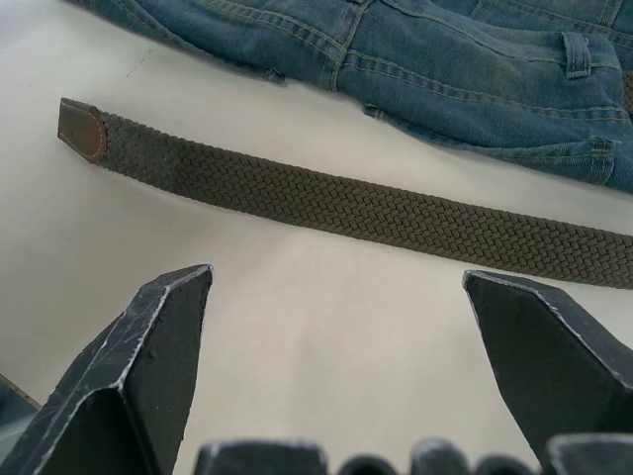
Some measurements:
From this vantage point, how far off is pixel <403, 57>, in centimeters?
about 24.5 centimetres
In the actual world, pixel <53, 146> is how far from pixel <300, 68>, in centimeters?
about 15.4 centimetres
What's the distance to pixel <300, 68> from the camera position, in centimeters?
about 24.6 centimetres
Between pixel <202, 306> and pixel <173, 176>, how much farther out is the latter, in centimeters?
about 11.6 centimetres
Tell me how far it is between pixel <202, 306> and pixel <403, 57>. Measure in centimeters.
about 21.4 centimetres
